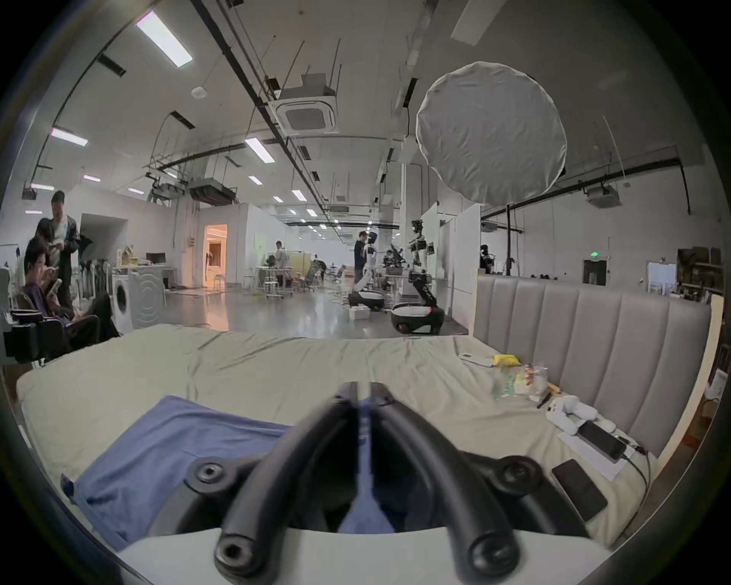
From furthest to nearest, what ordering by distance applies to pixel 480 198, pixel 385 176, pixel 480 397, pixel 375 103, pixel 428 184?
pixel 385 176
pixel 428 184
pixel 375 103
pixel 480 198
pixel 480 397

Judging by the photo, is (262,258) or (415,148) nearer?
(415,148)

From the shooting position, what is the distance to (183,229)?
527.9 cm

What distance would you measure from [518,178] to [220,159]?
790.0 cm

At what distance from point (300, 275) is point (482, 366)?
6.484m

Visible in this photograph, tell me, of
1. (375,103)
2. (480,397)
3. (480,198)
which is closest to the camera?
(480,397)

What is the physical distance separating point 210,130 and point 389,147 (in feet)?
16.520

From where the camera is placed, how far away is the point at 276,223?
23.978 ft

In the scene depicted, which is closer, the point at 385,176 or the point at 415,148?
the point at 415,148

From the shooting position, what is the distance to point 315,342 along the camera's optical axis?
39.28 inches

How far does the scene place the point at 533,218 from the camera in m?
5.897

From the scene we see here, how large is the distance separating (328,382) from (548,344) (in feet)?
2.528

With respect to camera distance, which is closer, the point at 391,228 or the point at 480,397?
the point at 480,397

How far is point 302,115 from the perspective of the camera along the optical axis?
2.563 metres

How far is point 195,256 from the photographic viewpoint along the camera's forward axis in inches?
236.36

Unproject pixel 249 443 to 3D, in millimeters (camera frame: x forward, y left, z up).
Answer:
(333, 239, -313)

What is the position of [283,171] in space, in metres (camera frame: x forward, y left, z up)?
(6.246, 2.767, 4.088)

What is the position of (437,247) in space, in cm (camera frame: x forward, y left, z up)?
(384.4, -133.6, 84.4)

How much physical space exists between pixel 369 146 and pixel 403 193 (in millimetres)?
1880

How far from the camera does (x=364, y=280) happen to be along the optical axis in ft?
13.923

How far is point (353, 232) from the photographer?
7.279 metres

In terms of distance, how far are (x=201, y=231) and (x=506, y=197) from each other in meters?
8.437

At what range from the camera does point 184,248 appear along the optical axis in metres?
5.412
